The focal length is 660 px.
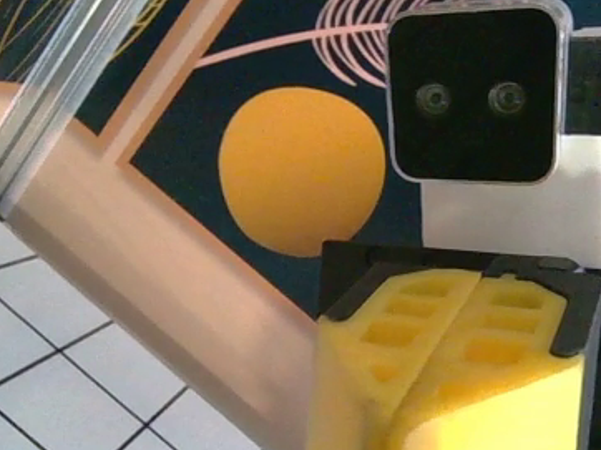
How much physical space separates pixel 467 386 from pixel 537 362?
0.048 ft

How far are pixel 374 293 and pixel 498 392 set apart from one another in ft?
0.145

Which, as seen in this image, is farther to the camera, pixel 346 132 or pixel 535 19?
pixel 346 132

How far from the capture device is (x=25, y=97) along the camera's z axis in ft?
2.365

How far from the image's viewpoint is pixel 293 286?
72.0 centimetres

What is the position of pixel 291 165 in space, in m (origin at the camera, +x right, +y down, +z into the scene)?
(-0.008, -0.061, 0.701)

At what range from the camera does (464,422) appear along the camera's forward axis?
0.308ft

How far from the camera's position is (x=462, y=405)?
0.309 feet

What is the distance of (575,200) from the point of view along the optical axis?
0.165 m

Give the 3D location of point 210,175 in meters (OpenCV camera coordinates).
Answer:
(-0.095, -0.052, 0.724)

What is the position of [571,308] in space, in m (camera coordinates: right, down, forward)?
(0.053, 0.016, 0.122)

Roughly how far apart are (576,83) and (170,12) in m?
0.613

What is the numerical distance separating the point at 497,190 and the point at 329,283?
0.052 metres

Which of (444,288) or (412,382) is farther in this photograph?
(444,288)

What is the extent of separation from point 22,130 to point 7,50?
0.104m

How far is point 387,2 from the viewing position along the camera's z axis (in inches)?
25.77

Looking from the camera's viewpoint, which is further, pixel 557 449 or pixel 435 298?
pixel 435 298

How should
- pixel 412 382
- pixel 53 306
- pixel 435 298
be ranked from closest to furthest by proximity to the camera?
pixel 412 382, pixel 435 298, pixel 53 306

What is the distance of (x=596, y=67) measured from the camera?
0.501ft

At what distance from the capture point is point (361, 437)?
9.8 centimetres

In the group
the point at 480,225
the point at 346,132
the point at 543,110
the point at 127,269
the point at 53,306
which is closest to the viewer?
the point at 543,110

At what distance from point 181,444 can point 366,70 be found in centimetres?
39.9

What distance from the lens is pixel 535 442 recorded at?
99 millimetres
